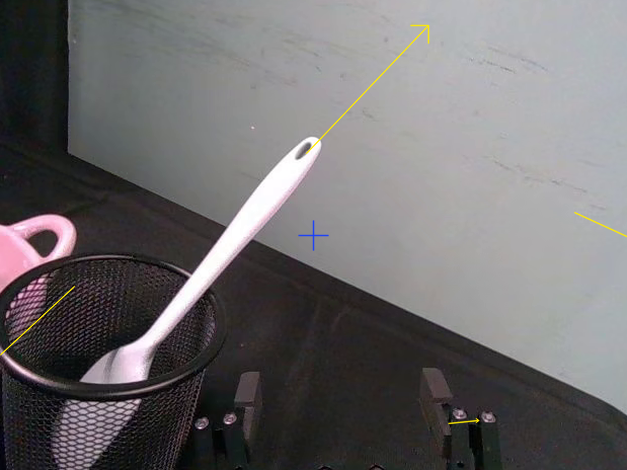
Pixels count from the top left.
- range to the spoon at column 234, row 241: 193 millimetres.
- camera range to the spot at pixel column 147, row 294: 210 millimetres.
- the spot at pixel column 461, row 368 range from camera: 366 millimetres.
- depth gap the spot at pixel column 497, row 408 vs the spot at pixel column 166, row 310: 145 millimetres.
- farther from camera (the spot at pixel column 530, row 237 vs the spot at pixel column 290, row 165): The spot at pixel column 530, row 237.
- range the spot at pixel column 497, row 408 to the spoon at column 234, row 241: 285 millimetres.
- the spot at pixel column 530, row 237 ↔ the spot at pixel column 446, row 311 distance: 199 millimetres.
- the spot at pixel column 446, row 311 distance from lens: 746 millimetres.
